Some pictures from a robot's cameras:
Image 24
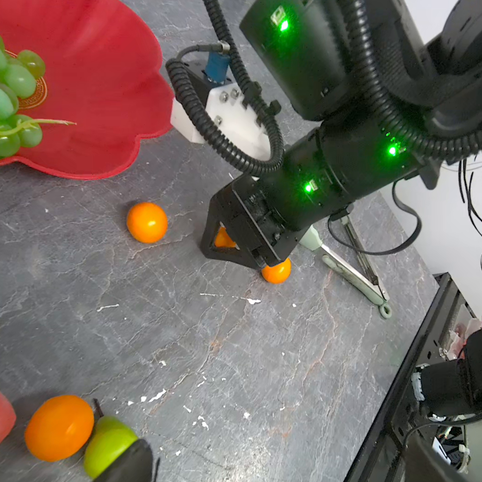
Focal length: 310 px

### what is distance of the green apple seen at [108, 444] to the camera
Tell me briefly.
That's 0.185 metres.

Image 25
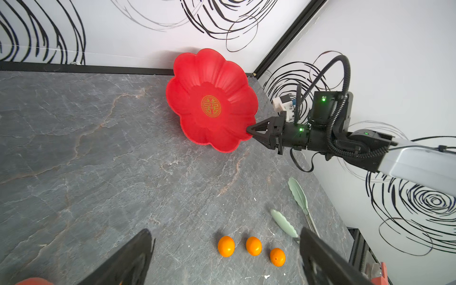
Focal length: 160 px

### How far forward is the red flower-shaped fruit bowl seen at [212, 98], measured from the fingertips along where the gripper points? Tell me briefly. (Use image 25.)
0.379 metres in the pointing direction.

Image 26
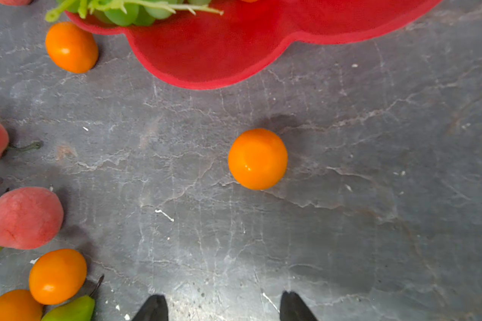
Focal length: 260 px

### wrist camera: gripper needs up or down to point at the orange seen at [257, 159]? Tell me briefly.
Go up.

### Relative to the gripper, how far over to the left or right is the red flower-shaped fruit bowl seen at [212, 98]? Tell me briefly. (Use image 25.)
Maybe 0.033 metres to the left.

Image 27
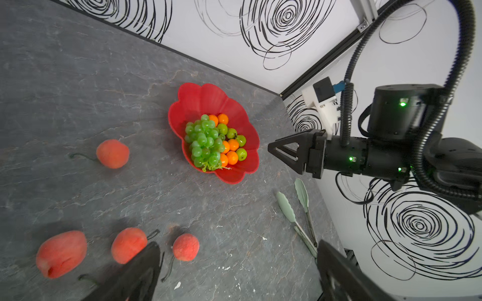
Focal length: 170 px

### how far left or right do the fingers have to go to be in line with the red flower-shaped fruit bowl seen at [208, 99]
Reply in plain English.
0.076 metres to the left to line up with the red flower-shaped fruit bowl seen at [208, 99].

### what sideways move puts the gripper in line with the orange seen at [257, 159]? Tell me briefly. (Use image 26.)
Looks like 0.020 metres to the right.

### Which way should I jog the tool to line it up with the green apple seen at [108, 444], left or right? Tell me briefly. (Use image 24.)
Left, no doubt.

